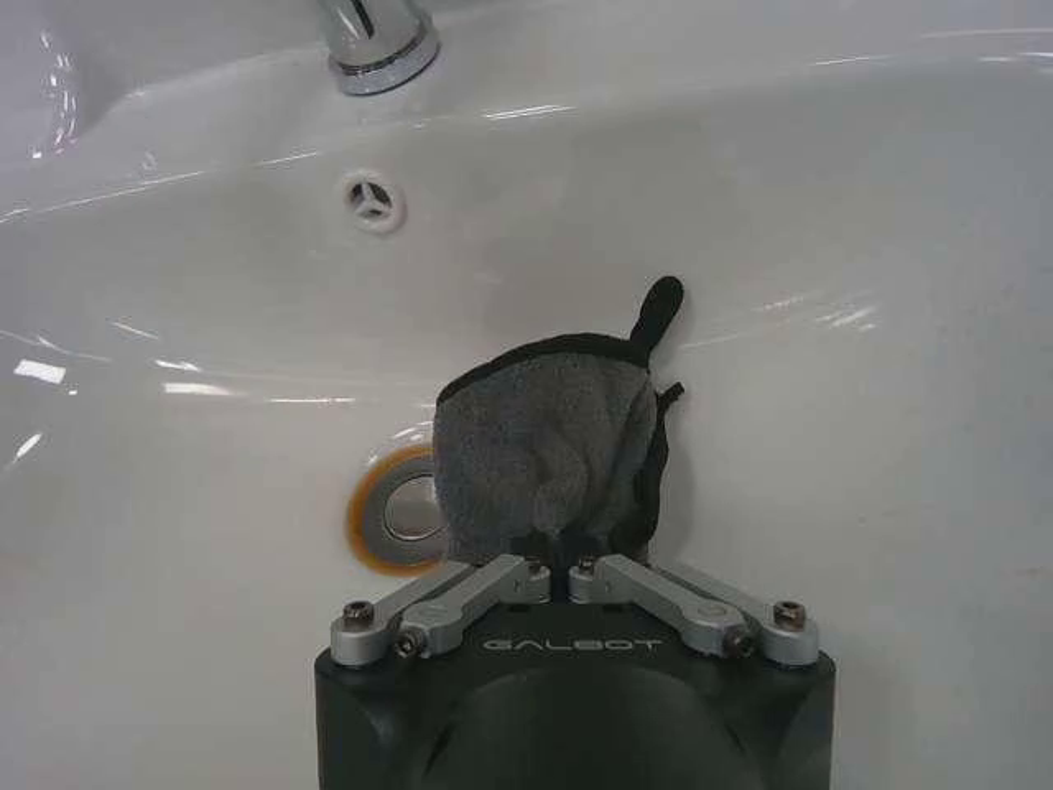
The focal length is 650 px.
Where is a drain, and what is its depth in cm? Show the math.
Position in the image: (374, 201)
Edge pixels: (363, 173), (389, 232)
Size in the image = √((389 − 363)² + (232 − 173)²) = 64 px
Actual size ≈ 2.5 cm
Depth = focal length × actual size ÷ size in the image = 650 × 2.5 ÷ 64 = 25.4 cm
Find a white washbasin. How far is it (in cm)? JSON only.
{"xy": [834, 165], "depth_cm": 21.1}
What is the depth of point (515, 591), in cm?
14.8
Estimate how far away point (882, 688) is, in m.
0.196
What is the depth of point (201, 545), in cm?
30.3
